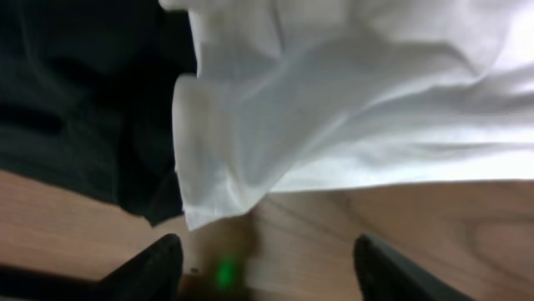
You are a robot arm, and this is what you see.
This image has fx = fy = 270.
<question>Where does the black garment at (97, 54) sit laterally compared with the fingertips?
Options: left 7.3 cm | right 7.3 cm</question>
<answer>left 7.3 cm</answer>
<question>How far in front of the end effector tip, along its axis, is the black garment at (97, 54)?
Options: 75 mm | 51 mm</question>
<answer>51 mm</answer>
